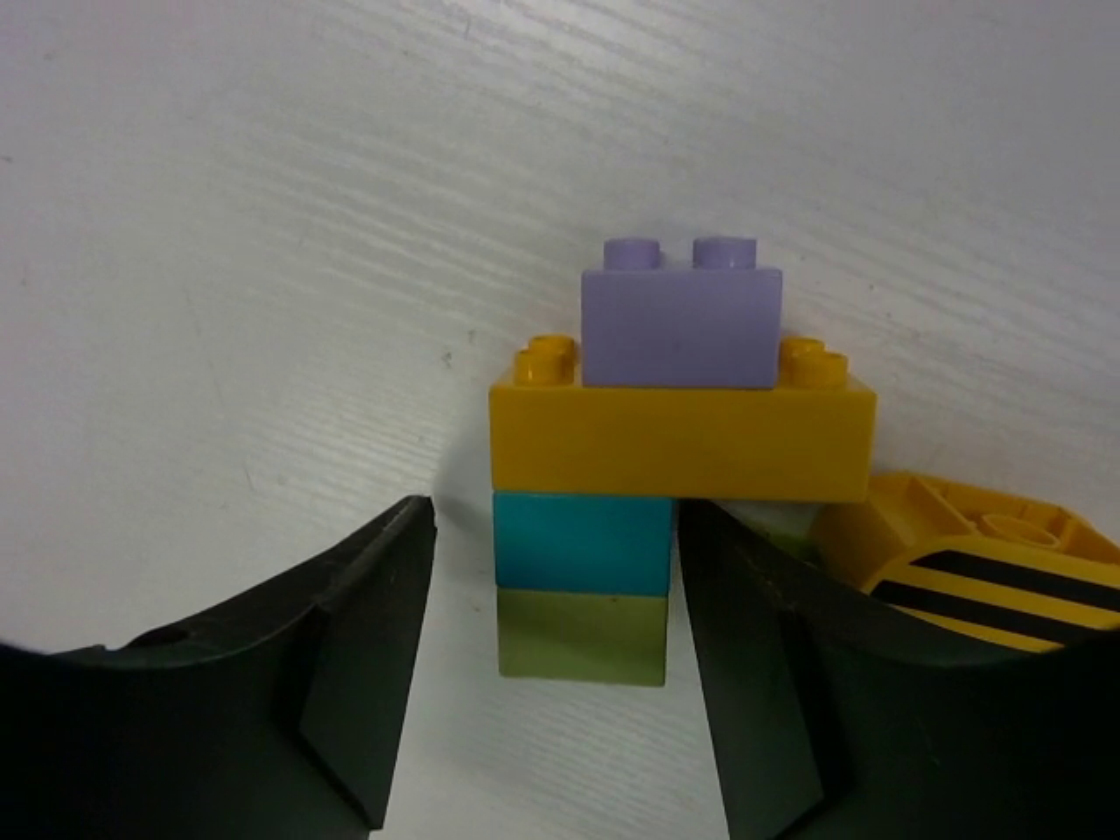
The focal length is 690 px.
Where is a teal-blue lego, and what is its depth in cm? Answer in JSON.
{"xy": [557, 543], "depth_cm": 12.2}
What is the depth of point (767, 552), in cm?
10.7
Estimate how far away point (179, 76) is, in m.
0.139
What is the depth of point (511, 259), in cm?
14.0
